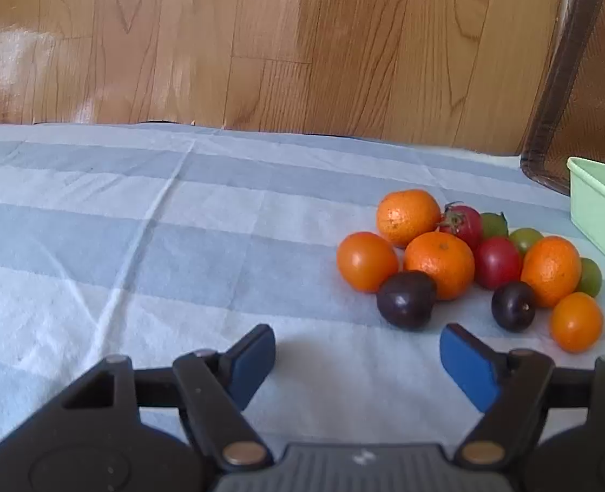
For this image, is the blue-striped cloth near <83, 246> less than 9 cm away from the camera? no
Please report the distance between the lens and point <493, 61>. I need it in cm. 38.5 cm
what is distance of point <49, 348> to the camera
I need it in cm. 14.9 cm
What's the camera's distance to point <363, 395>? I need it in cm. 15.1 cm
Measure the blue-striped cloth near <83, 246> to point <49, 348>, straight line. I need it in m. 0.076 m
